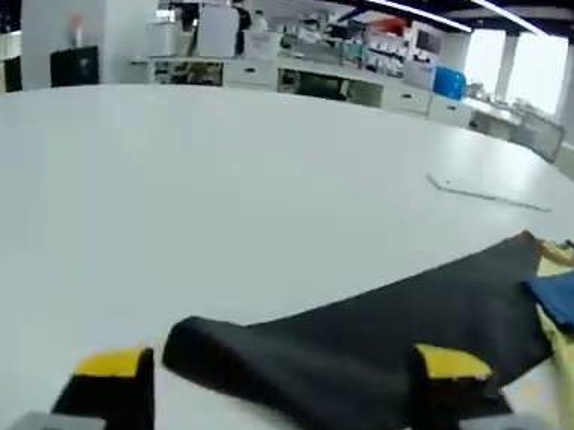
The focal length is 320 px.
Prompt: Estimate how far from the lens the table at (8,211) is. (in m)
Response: 0.267 meters

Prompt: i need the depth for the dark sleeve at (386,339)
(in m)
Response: 0.206 meters

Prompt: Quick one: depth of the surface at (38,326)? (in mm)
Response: 164 millimeters

